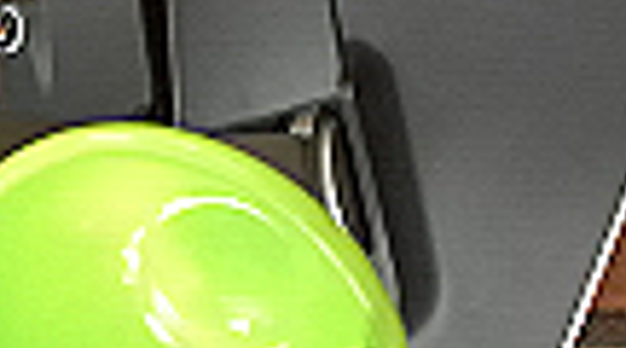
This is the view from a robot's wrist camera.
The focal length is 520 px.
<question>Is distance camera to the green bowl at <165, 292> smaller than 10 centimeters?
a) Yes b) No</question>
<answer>b</answer>
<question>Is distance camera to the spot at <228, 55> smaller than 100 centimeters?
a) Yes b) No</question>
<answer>a</answer>
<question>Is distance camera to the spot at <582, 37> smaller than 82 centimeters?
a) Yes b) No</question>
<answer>a</answer>
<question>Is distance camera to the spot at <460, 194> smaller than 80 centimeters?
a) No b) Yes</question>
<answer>b</answer>
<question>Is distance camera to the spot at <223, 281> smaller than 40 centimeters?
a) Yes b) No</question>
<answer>a</answer>
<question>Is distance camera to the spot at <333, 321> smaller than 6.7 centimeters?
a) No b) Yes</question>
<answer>a</answer>
